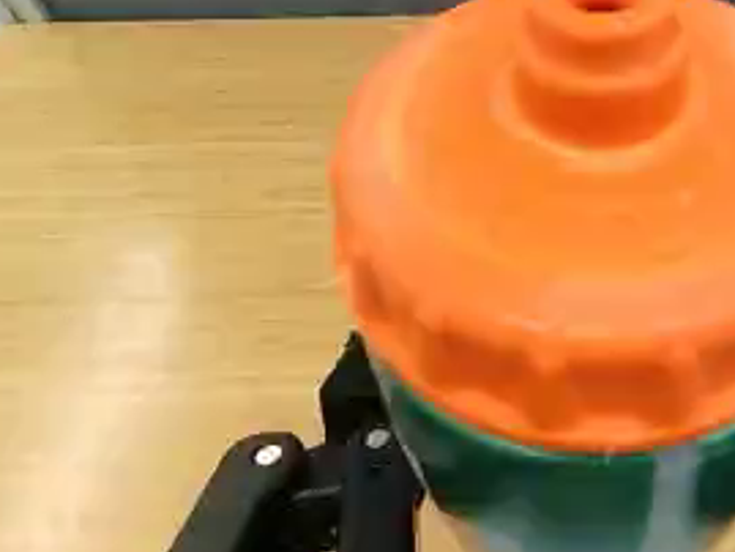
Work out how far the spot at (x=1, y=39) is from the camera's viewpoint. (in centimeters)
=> 77.2 cm
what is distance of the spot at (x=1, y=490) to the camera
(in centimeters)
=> 45.0 cm
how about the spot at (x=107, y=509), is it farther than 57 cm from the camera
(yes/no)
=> no
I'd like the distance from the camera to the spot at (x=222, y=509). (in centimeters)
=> 13.1 cm
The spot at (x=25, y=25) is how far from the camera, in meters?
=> 0.786 m
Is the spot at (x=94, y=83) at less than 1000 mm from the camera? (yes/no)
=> yes
